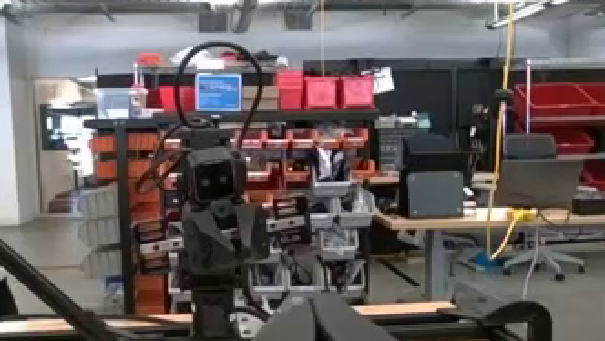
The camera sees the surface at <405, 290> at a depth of 11.1 feet.
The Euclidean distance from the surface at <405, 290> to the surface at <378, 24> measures 8.0 feet.
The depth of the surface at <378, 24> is 16.4 feet.
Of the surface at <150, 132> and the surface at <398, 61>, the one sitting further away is the surface at <398, 61>.
